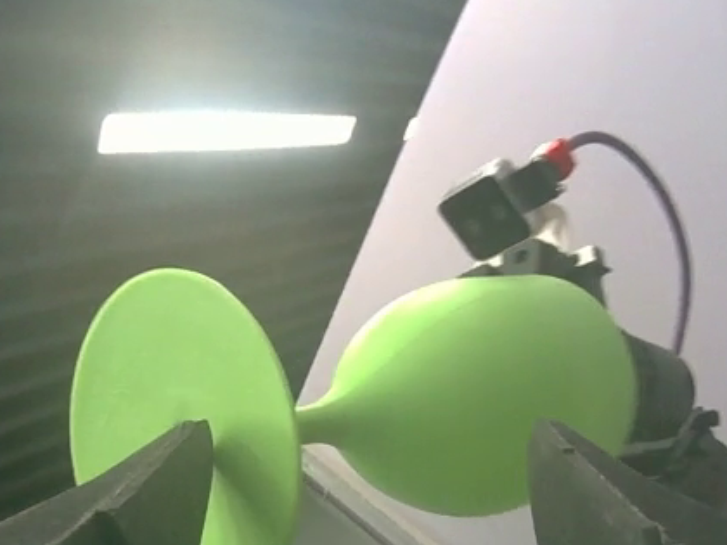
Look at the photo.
Question: Which has the lower depth value, the point at [141, 184] or the point at [238, 530]?
Answer: the point at [238, 530]

Question: How far is the point at [715, 442] from me, looking through this camera?
Answer: 0.42 metres

Question: Work out how far the point at [350, 89] is from the point at [715, 442].
Answer: 2.59 metres

Question: What's the distance between the point at [262, 135] and the point at [238, 530]?
Answer: 2.34 metres

Question: Which of the point at [350, 89] or the point at [262, 135] is the shorter distance from the camera?
Answer: the point at [262, 135]

Question: Checking: how far is the point at [288, 44] from my camera right now?
Answer: 2.51 metres

Question: Taking depth into account, what's the distance between the point at [288, 44] and the point at [141, 184]?
Answer: 0.66 metres

